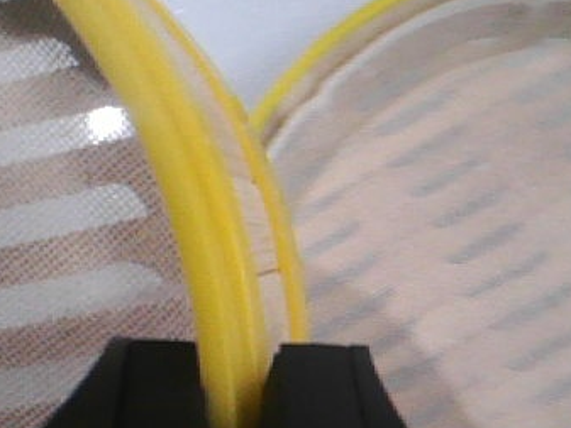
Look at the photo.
* **the surface at (371, 180) to the surface at (373, 85) dist (cm):** 3.6
* **the surface at (373, 85) distance from viewpoint (cm):** 31.1
* **straight-line distance the surface at (104, 354) to the surface at (419, 320) (cm):** 19.9
* **the surface at (144, 413) depth from viewpoint (cm):** 9.6
* **measured depth of the surface at (104, 354) (cm):** 10.7
